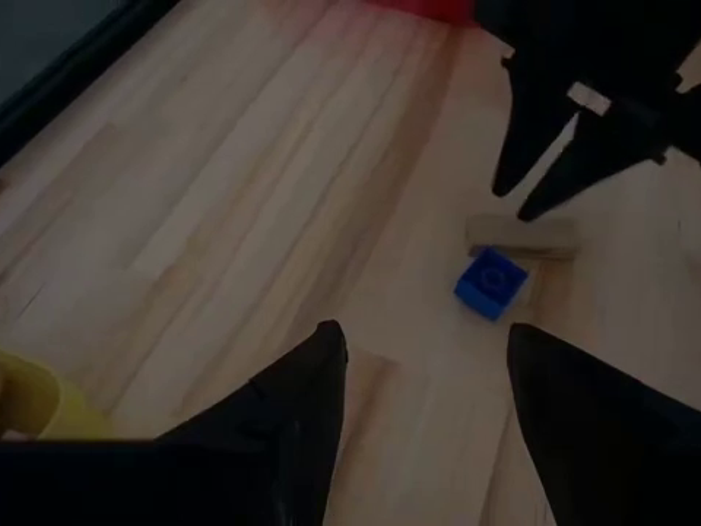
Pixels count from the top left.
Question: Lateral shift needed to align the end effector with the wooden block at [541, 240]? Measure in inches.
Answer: 3.7 inches to the right to line up with the wooden block at [541, 240].

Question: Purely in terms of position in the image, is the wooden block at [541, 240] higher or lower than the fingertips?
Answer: The wooden block at [541, 240] is higher in the image.

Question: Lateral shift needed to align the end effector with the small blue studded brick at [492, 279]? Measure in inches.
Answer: 2.1 inches to the right to line up with the small blue studded brick at [492, 279].

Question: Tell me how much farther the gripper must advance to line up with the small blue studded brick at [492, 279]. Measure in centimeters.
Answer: Estimated 17.7 centimeters.

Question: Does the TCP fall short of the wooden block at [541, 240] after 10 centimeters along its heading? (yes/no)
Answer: yes

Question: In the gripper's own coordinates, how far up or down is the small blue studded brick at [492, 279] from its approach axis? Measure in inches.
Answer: The up/down offset of the small blue studded brick at [492, 279] from the tool axis, in gripper coordinates, is 2.0 inches down.

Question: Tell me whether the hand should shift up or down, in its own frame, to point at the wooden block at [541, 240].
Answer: To aim directly at the wooden block at [541, 240], the end effector must shift, in its own frame, down.

